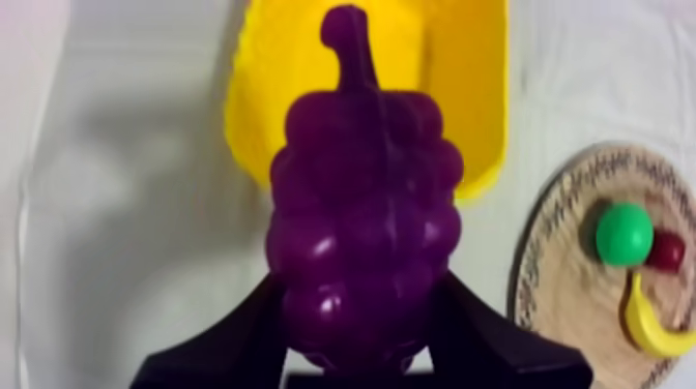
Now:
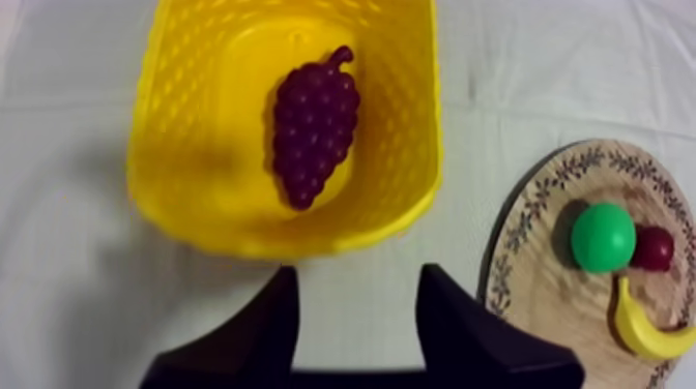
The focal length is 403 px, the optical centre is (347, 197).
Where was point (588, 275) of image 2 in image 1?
[607, 268]
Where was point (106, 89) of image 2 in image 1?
[179, 40]
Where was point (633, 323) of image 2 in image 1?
[642, 319]
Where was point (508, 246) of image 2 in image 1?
[542, 231]
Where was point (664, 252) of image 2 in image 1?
[675, 257]
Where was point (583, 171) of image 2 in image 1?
[612, 172]
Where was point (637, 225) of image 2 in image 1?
[655, 227]
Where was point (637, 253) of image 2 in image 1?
[652, 254]
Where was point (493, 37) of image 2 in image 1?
[546, 40]
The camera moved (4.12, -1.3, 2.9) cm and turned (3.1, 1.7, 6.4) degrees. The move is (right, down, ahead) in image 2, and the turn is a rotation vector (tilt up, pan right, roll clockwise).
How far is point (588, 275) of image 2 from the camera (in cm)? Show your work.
Match in image 1: (607, 268)
Lens distortion: too large to triangulate
Depth ≈ 35.3 cm
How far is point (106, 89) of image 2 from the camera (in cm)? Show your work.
Match in image 1: (179, 40)
Lens distortion: too large to triangulate
Depth ≈ 33.2 cm
